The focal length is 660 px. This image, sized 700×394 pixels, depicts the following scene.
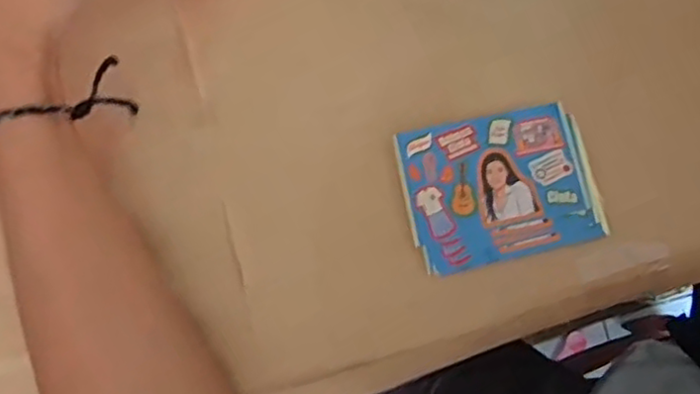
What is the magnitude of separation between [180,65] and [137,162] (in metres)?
0.057

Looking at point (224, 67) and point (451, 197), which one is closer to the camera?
point (451, 197)

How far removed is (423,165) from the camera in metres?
0.343

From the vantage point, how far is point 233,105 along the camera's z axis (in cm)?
37.3

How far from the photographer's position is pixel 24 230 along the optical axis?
12.11 inches

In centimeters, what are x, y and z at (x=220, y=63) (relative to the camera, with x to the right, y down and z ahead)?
(-6.8, -7.3, 37.6)

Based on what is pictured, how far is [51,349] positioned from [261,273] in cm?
9.6

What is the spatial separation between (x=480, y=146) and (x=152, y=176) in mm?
171

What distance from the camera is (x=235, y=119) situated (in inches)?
14.64

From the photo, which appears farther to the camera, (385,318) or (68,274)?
(385,318)

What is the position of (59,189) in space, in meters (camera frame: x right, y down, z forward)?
(-0.122, -0.004, 0.310)

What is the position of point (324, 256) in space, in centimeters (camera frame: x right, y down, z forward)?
(-1.2, 3.1, 35.7)

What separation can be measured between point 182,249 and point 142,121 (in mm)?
75

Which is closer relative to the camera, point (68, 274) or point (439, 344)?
point (68, 274)

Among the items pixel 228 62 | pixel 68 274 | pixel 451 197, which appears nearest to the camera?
pixel 68 274

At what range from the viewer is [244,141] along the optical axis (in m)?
0.370

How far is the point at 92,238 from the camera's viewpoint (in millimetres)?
315

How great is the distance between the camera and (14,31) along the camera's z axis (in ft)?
1.019

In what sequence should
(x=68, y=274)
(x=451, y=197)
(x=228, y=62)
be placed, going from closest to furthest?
(x=68, y=274) < (x=451, y=197) < (x=228, y=62)

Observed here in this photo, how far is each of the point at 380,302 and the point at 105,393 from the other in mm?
130

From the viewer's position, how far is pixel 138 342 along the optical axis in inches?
12.41

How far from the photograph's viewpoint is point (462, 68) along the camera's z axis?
1.241 feet

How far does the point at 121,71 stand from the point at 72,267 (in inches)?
4.68
